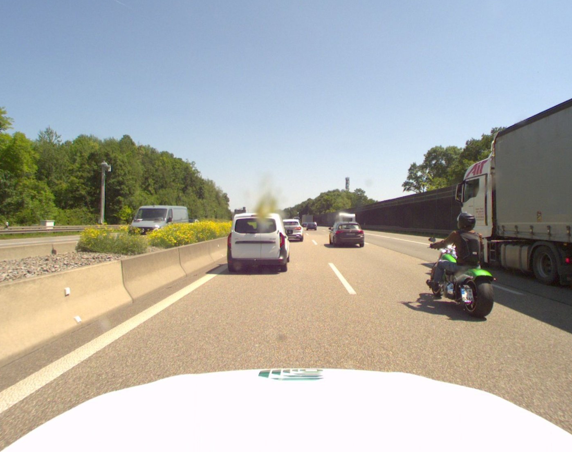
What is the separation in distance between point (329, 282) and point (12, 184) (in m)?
45.0

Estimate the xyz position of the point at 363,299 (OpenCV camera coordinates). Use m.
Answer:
(1.48, 1.40, 7.68)

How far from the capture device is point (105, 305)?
21.5ft

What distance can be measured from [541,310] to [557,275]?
10.3 ft

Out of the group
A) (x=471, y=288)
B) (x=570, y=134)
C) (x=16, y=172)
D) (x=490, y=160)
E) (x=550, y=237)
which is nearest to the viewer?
(x=471, y=288)

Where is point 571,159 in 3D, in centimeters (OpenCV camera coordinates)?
(596, -138, 829)

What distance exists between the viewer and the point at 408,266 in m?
13.3

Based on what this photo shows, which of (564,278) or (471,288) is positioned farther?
(564,278)

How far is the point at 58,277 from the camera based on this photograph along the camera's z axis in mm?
5521

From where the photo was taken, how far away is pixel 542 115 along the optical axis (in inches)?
364

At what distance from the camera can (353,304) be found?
7313 mm

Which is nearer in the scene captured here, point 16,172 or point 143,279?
point 143,279

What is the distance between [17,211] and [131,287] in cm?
4664

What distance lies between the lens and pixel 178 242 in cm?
1281

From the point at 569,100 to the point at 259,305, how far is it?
25.1ft

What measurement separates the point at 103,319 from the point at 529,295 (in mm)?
8019

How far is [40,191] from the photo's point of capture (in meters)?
55.4

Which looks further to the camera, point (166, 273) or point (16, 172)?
point (16, 172)

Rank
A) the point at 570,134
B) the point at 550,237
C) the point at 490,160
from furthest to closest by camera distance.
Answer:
the point at 490,160 → the point at 550,237 → the point at 570,134

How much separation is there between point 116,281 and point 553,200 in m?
9.36

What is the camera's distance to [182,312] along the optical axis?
6814 mm

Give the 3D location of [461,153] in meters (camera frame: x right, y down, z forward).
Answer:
(34.57, -14.13, 78.33)

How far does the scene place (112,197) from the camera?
5866 cm
